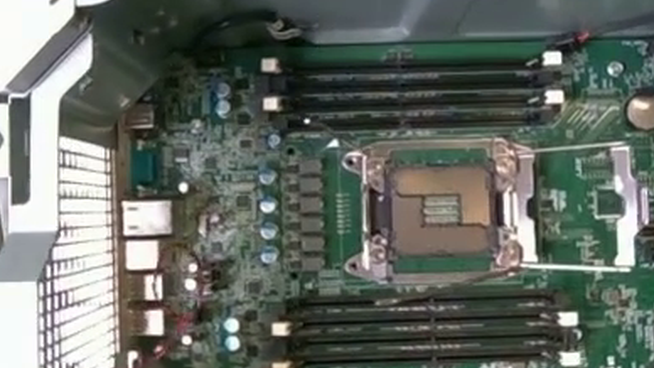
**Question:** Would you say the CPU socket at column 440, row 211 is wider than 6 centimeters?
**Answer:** Yes.

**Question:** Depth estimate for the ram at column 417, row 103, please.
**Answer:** 35.9 centimeters.

